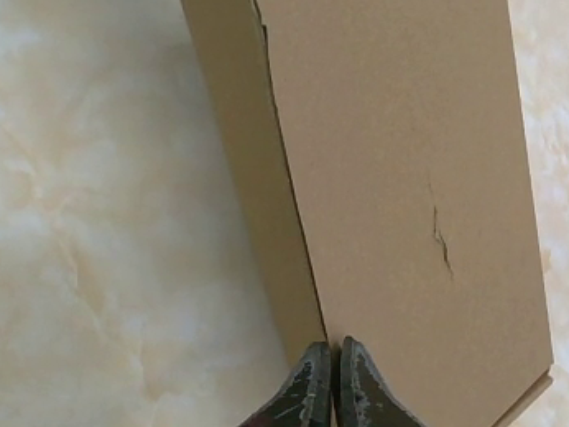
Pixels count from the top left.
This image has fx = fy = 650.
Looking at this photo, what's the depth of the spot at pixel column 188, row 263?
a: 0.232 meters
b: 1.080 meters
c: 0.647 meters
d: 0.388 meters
a
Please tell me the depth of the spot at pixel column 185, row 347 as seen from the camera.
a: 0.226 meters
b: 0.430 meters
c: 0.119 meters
a
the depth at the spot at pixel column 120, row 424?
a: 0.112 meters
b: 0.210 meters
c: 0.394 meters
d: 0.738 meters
b
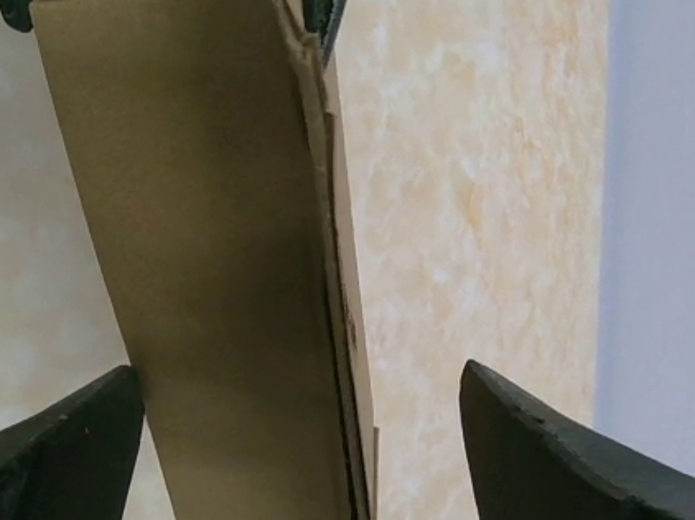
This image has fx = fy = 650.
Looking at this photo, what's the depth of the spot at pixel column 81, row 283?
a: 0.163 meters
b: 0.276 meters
b
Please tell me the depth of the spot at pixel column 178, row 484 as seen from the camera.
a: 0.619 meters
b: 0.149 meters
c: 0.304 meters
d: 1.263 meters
b
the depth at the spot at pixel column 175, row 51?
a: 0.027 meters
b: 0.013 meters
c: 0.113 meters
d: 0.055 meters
c
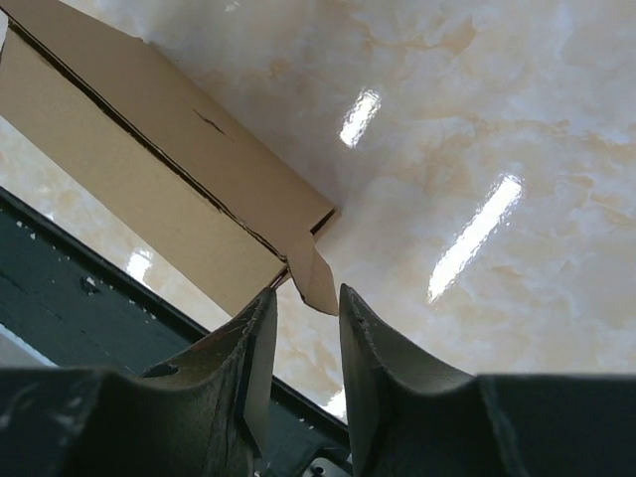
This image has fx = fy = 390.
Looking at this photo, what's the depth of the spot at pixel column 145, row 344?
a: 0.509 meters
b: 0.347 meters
b
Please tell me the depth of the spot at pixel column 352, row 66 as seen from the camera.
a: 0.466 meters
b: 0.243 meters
b
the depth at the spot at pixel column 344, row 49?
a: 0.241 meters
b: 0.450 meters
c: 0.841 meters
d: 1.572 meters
a
